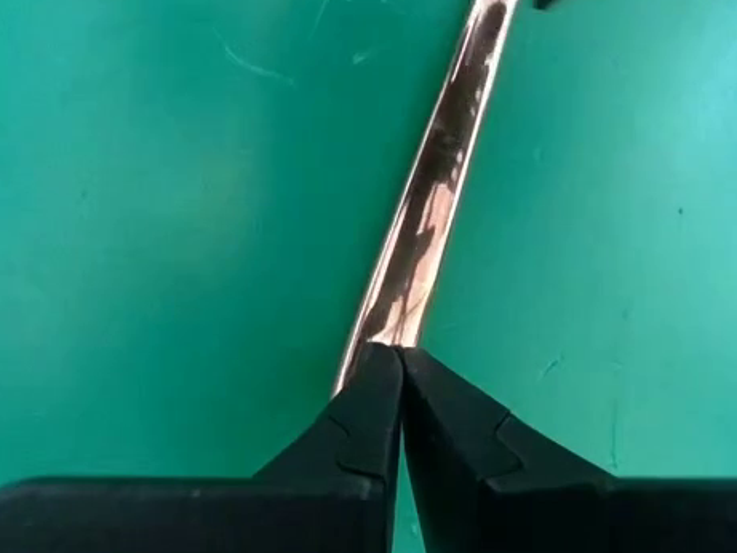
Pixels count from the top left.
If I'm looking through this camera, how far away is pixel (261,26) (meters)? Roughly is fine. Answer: I'd say 0.11 m.
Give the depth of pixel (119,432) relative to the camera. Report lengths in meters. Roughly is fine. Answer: Somewhere near 0.09 m.
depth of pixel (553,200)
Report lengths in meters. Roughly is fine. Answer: Pixel (553,200) sits about 0.12 m away.
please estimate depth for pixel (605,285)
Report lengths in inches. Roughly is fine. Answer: Around 5 in.
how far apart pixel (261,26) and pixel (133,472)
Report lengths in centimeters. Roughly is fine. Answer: Looks like 9 cm.
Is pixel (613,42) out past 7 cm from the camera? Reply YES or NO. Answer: YES
